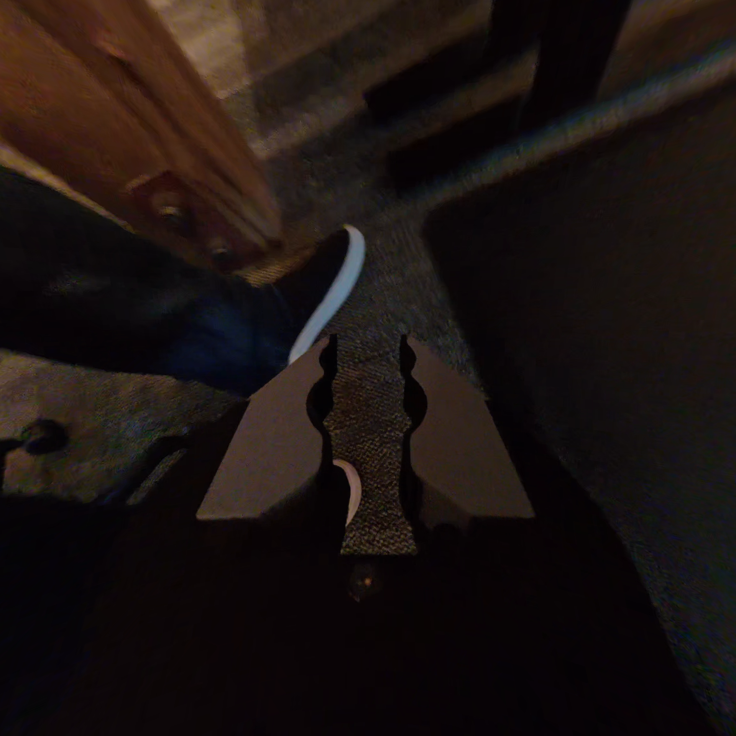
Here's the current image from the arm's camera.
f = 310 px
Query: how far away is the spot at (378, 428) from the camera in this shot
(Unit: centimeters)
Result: 47.0
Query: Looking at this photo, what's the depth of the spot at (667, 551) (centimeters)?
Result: 33.6
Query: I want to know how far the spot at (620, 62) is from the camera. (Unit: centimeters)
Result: 48.3
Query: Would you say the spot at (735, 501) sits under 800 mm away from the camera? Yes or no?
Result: yes
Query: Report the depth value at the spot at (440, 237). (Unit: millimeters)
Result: 502
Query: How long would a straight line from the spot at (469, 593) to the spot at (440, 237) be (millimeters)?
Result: 527
